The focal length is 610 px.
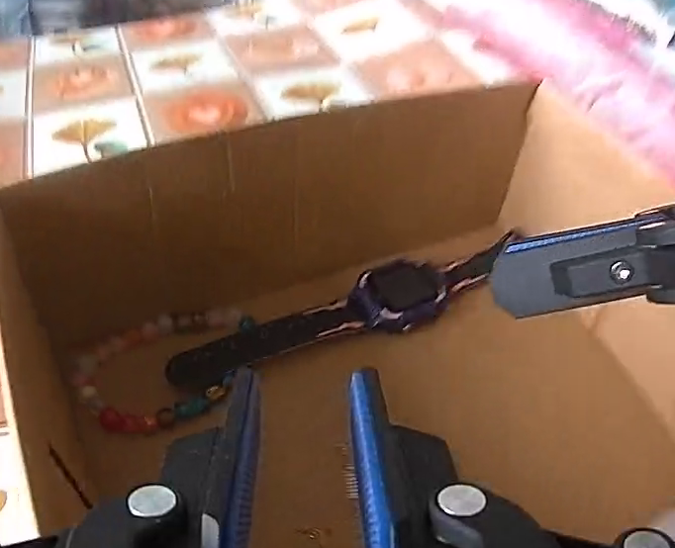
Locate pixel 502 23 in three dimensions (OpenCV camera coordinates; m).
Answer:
(0.175, -0.259, 0.580)

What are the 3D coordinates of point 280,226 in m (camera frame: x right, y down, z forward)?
(-0.030, -0.025, 0.317)

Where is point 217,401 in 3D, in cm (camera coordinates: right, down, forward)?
(-5.9, 6.4, 29.5)

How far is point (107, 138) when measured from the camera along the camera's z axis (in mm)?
436

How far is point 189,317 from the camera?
32.3 cm

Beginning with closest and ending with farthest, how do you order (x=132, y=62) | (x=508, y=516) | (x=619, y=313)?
1. (x=508, y=516)
2. (x=619, y=313)
3. (x=132, y=62)

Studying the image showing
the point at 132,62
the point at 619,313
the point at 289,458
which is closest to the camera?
the point at 289,458

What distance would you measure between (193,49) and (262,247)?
324mm

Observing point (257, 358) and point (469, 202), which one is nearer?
point (257, 358)

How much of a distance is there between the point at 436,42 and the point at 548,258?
1.511ft

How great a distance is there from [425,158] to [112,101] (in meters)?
0.290

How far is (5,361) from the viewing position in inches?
6.63

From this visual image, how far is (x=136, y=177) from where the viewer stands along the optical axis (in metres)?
0.258

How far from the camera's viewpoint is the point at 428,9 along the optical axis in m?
0.613

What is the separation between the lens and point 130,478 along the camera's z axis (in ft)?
0.847

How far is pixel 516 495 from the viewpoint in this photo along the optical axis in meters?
0.274

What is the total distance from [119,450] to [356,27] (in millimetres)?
483

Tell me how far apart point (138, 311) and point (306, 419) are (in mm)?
105

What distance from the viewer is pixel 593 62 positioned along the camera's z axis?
1.691 feet

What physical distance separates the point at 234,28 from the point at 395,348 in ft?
1.384

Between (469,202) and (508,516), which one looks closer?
(508,516)

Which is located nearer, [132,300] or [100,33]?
[132,300]

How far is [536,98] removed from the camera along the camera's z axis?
1.050 ft
